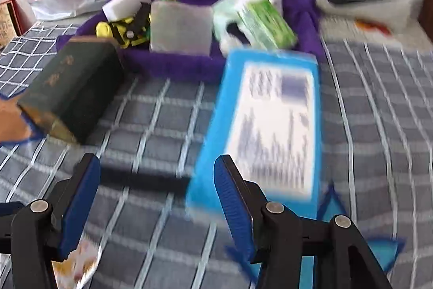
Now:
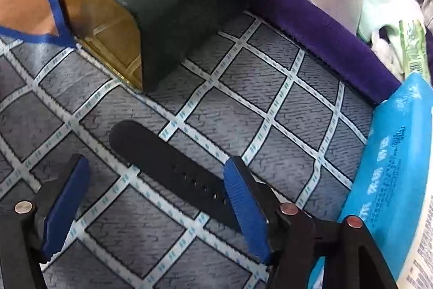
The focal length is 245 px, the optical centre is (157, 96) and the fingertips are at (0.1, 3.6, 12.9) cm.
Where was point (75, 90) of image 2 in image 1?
[52, 157]
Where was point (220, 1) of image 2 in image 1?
[100, 85]
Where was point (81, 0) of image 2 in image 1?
[39, 113]
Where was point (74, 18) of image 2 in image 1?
[39, 123]
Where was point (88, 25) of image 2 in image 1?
[48, 124]
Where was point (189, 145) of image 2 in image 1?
[109, 159]
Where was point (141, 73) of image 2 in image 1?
[74, 136]
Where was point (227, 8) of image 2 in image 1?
[112, 83]
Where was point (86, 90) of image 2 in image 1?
[57, 155]
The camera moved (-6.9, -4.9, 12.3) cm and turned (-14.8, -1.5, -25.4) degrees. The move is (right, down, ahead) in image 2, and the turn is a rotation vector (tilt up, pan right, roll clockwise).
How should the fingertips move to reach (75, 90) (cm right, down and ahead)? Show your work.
Same point in image 1: (52, 157)
Lens distortion: large, but it mostly cancels out here
Corrected for the turn = (52, 157) rotated by (14.8, 1.5, 25.4) degrees = (58, 46)
Disparity in y = 46 − 90 = -44 px
Pixels from centre = 46 − 96 = -50 px
Depth = (focal length × move down − pixels from centre × move ahead) / disparity = (245 × (-4.9) − (-50) × 12.3) / (-44) = (-1200.5 − (-615)) / (-44) = -585.5 / (-44) = 13.3 cm
Right of the camera ≈ -4.6 cm
Down from the camera ≈ -0.4 cm
Offset = (right, down, depth) − fingertips = (-4.6, -0.4, 13.3) − (0.1, 3.6, 12.9) = (-4.7, -4.0, 0.4) cm
Is that point where the fingertips would close? no
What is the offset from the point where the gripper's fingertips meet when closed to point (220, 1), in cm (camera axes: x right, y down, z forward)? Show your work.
Same point in image 1: (100, 85)
Lens distortion: too large to triangulate
Depth by eye ≈ 13.3 cm
Right of the camera ≈ 3.8 cm
Down from the camera ≈ -5.6 cm
Offset = (right, down, depth) − fingertips = (3.8, -5.6, 13.3) − (0.1, 3.6, 12.9) = (3.7, -9.2, 0.4) cm
Is that point where the fingertips would close? no
